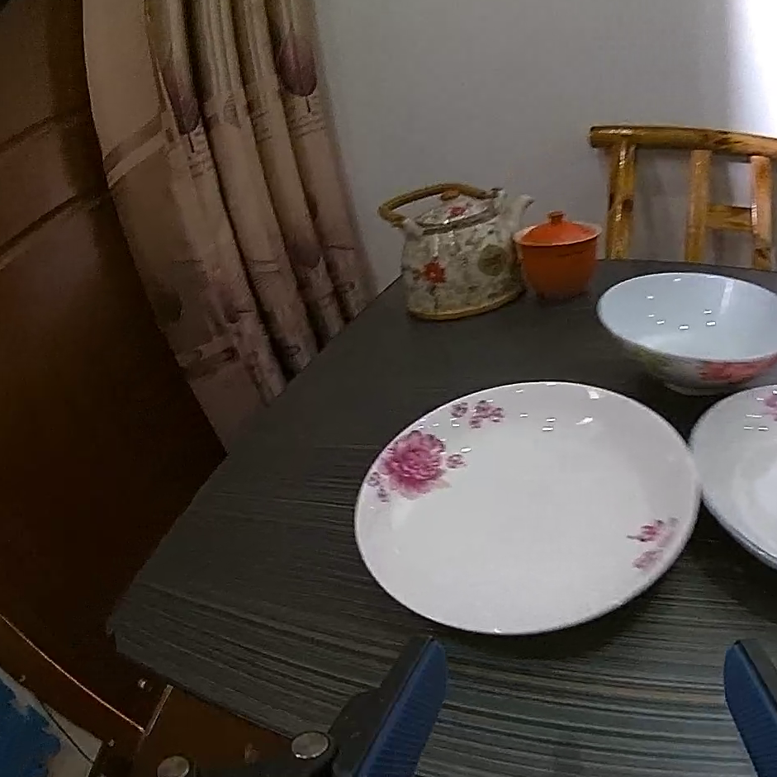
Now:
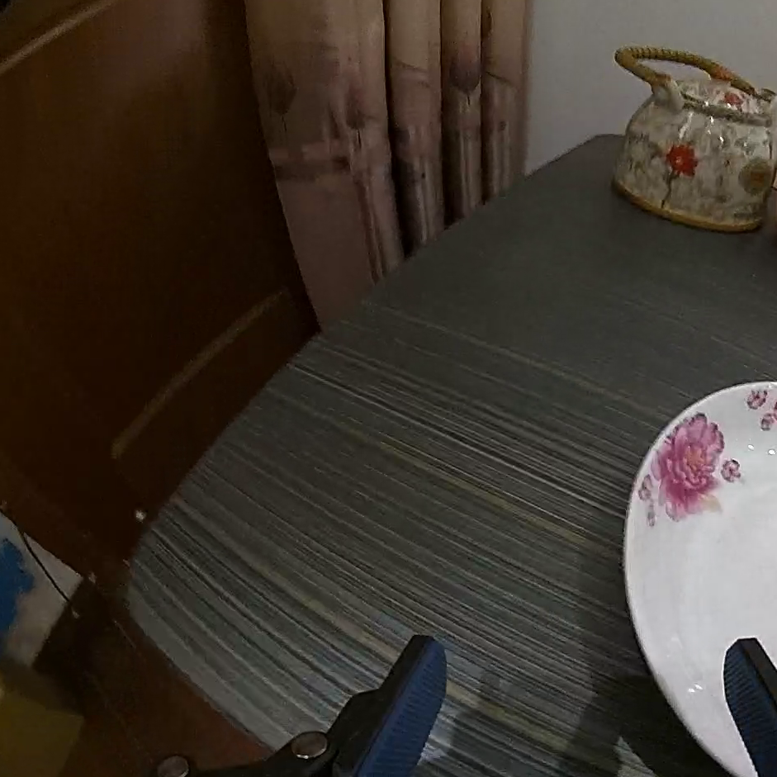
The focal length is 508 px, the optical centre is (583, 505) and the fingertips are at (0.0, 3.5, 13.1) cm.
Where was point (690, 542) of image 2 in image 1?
[425, 509]
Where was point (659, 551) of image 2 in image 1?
[395, 519]
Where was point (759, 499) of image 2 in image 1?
[481, 471]
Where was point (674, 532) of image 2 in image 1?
[407, 505]
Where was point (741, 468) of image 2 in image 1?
[463, 458]
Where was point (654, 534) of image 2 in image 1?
[387, 508]
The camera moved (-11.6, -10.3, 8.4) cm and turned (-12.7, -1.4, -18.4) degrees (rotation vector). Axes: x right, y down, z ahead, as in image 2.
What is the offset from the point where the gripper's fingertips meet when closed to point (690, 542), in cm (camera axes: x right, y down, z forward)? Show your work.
In image 1: (425, 509)
Lens distortion: small
Corrected for the turn = (425, 509) rotated by (12.7, 1.4, 18.4) degrees = (459, 347)
Shift in x = 459 - 690 = -231 px
Pixels from centre = 459 - 583 = -124 px
Depth = (focal length * move right - pixels from centre * move ahead) / shift = (508 * (-11.6) - (-124) * 8.4) / (-231) = (-5892.8 - (-1041.6)) / (-231) = -4851.2 / (-231) = 21.0 cm
Right of the camera = (x - centre x) * depth / focal length = (690 - 583) * 21.0 / 508 = 4.4 cm
Down from the camera = (y - centre y) * depth / focal length = (542 - 505) * 21.0 / 508 = 1.5 cm
Offset = (right, down, depth) - fingertips = (4.4, 1.5, 21.0) - (0.0, 3.5, 13.1) = (4.4, -2.0, 7.9) cm
Between the fingers? no
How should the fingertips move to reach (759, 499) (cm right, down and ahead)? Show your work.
In image 1: (481, 471)
Lens distortion: small
Corrected for the turn = (481, 471) rotated by (12.7, 1.4, 18.4) degrees = (524, 326)
Shift in x = 524 - 759 = -235 px
Pixels from centre = 524 - 583 = -59 px
Depth = (focal length * move right - pixels from centre * move ahead) / shift = (508 * (-11.6) - (-59) * 8.4) / (-235) = (-5892.8 - (-495.6)) / (-235) = -5397.2 / (-235) = 23.0 cm
Right of the camera: about 8.3 cm
Down from the camera: about -0.3 cm
Offset = (right, down, depth) - fingertips = (8.3, -0.3, 23.0) - (0.0, 3.5, 13.1) = (8.3, -3.8, 9.9) cm
Between the fingers? no
